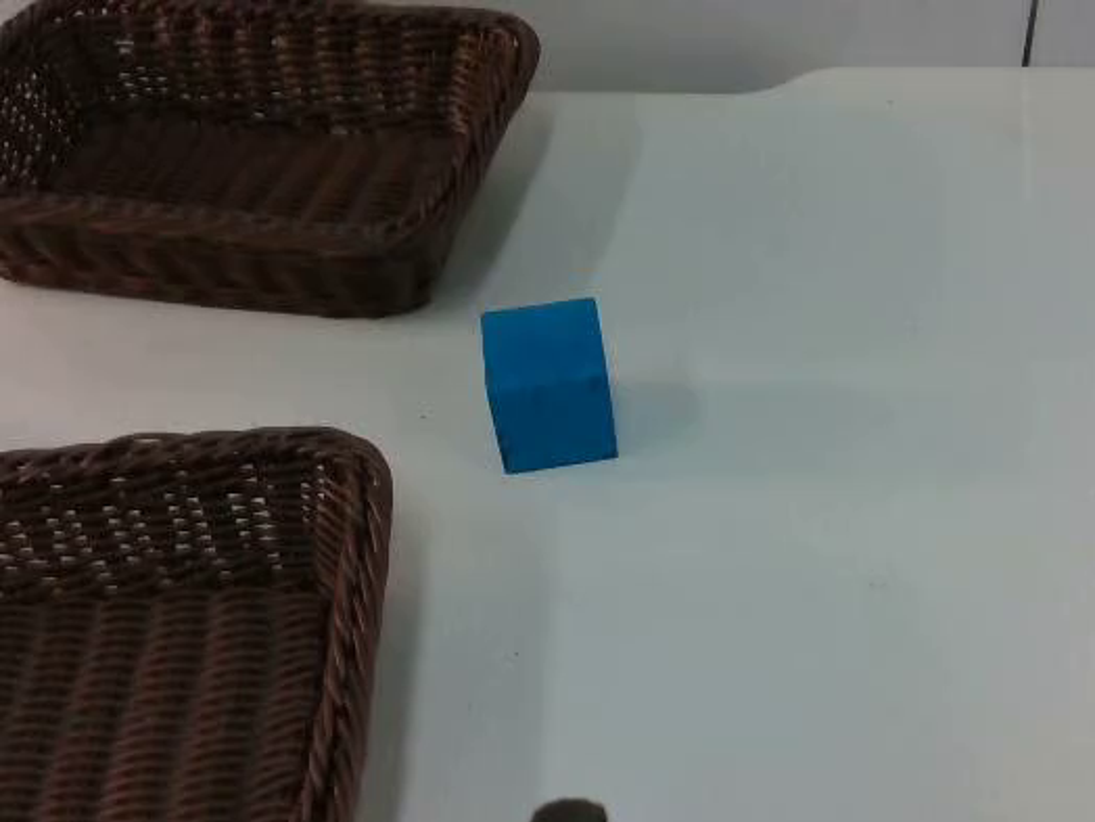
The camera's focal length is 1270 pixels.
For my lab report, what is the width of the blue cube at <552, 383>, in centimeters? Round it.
5 centimeters
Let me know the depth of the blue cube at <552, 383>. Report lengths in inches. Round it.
20 inches
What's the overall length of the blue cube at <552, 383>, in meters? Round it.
0.07 meters
